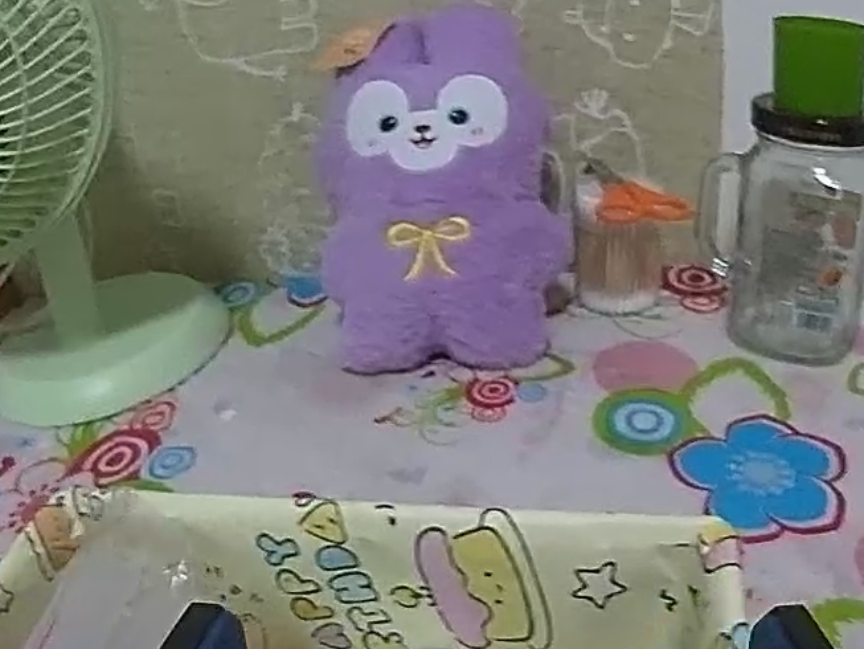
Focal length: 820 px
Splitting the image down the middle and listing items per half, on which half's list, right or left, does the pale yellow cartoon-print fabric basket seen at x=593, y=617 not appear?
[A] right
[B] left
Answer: B
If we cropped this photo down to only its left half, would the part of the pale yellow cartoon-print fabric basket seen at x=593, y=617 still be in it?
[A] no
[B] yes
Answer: A
